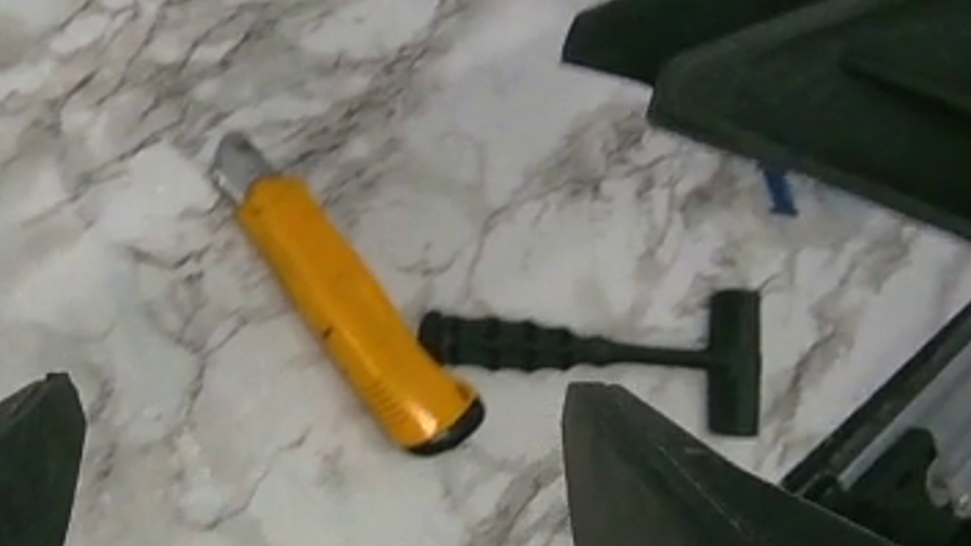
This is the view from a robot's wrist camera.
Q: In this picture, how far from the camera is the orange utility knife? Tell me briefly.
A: The orange utility knife lies at roughly 39.6 centimeters from the camera.
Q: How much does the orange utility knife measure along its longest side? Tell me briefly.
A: The estimate for the length of the orange utility knife is 13.8 centimeters.
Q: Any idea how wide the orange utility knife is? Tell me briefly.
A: The estimated width of the orange utility knife is 2.9 centimeters.
